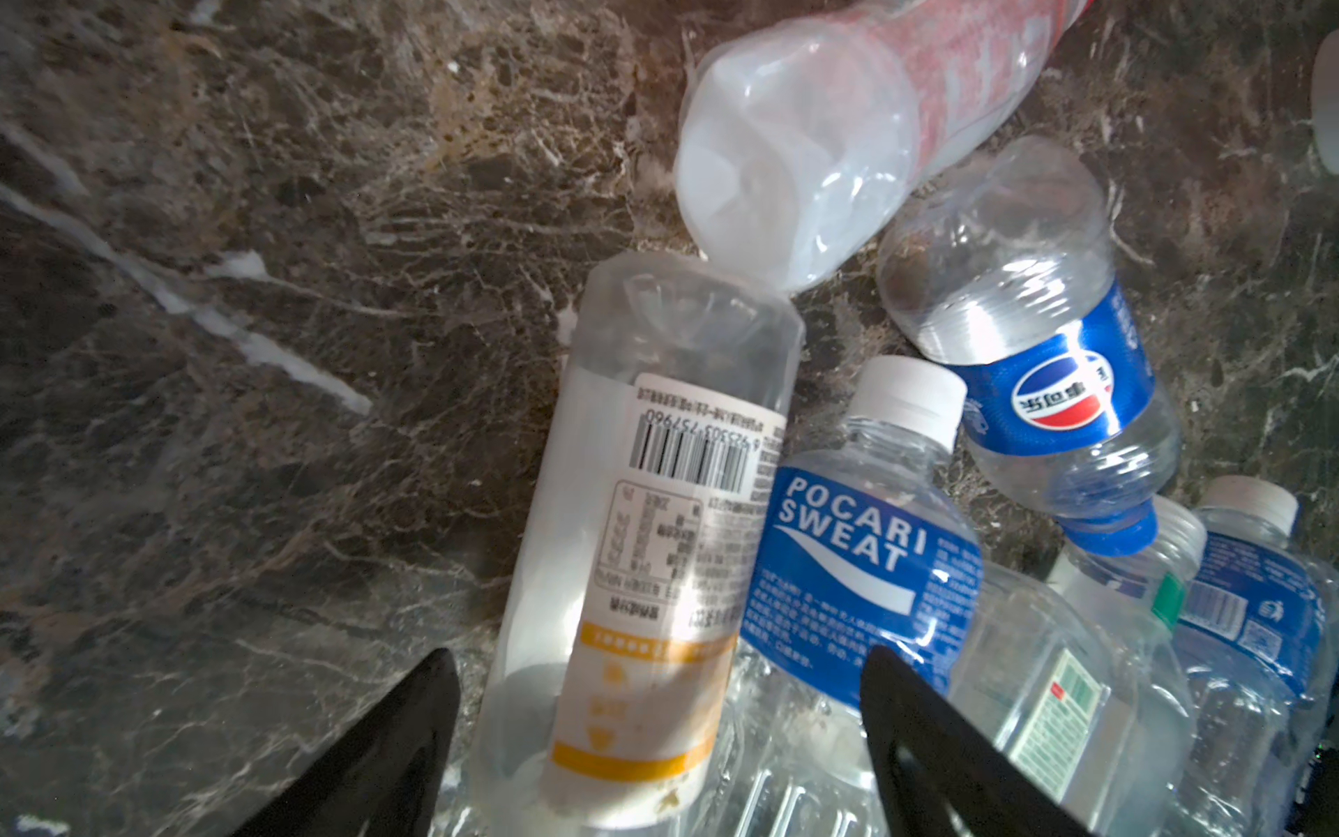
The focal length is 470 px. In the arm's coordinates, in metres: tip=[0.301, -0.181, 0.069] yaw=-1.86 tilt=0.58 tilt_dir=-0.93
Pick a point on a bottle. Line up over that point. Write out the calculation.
Bottle: pixel (644, 527)
Spot straight below the gripper: (652, 675)
Gap right in the image ≈ -0.001 m
Gap up in the image ≈ 0.028 m
Image right, in the arm's axes = (cos(yaw), sin(yaw)) = (cos(-1.86), sin(-1.86)) = (-0.285, -0.958)
Image up, in the arm's axes = (-sin(yaw), cos(yaw)) = (0.958, -0.285)
Move = gap right · image right + gap up · image up = -0.001 · (-0.285, -0.958) + 0.028 · (0.958, -0.285) = (0.027, -0.007) m
Goal = tip + move = (0.301, -0.181) + (0.027, -0.007) = (0.328, -0.188) m
Length of the move = √(0.027² + (-0.007)²) = 0.028 m
Lined up already (within 0.02 m)? 0.028 ≥ 0.02, so no
